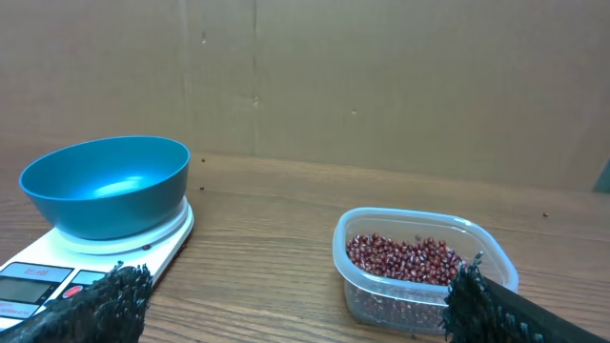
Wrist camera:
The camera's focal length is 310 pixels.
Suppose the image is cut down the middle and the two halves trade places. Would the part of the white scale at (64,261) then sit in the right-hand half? Yes
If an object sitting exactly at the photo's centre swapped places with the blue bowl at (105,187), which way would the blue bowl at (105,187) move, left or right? Right
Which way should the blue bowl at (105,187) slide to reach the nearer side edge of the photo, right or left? Left
